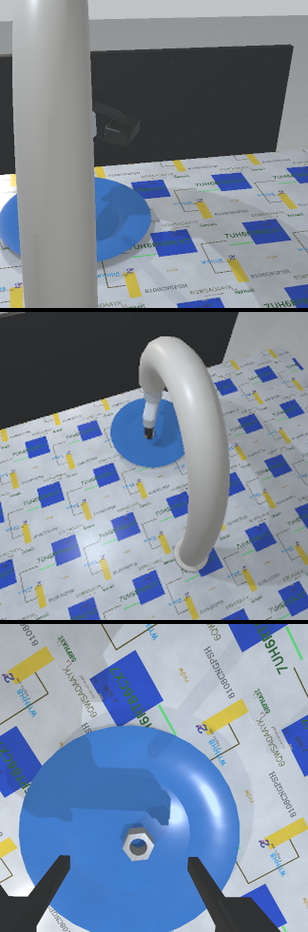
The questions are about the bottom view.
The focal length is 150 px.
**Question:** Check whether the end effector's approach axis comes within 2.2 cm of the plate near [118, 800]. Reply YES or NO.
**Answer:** NO

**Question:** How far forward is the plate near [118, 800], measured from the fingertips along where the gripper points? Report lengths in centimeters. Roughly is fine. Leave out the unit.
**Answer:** 6

